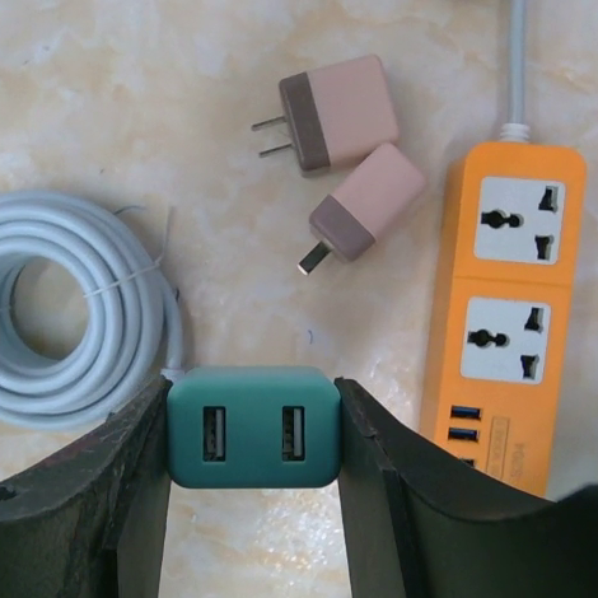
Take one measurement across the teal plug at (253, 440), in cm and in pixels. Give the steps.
Actual span ~ 2.7 cm
Edges: (253, 368), (253, 487)
Span in the image = 487 - 368 = 119 px
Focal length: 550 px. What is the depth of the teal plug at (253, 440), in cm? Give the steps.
Depth = focal length * actual span / span in the image = 550 * 2.7 / 119 = 12.5 cm
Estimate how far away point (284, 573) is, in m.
0.273
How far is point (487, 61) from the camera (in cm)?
25.1
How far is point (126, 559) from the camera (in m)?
0.087
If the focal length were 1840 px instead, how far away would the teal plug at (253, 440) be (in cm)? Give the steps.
Depth = focal length * actual span / span in the image = 1840 * 2.7 / 119 = 41.7 cm
